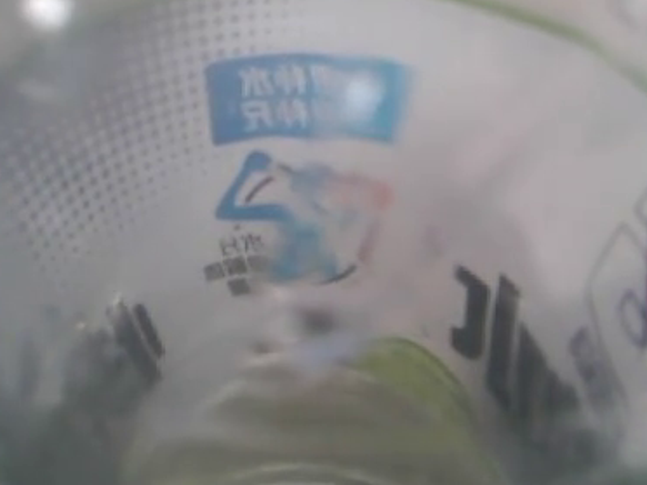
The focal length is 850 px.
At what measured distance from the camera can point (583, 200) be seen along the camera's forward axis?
255 millimetres

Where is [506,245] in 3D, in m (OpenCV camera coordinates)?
(0.051, 0.001, 0.244)

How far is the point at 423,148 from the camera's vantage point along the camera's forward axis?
0.265 m

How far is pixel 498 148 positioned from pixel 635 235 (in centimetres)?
4.7

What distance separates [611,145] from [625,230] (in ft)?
0.108

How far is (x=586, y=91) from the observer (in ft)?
0.923

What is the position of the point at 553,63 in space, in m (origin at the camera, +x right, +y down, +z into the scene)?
(0.078, -0.061, 0.288)

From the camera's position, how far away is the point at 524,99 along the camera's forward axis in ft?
0.912

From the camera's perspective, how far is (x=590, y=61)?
290mm

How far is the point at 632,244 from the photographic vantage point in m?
0.246

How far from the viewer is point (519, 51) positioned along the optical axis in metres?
0.292

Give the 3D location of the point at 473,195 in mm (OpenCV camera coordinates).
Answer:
(44, -14, 254)

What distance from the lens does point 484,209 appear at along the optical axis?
0.251 meters

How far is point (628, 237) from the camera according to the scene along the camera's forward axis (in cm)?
24.8
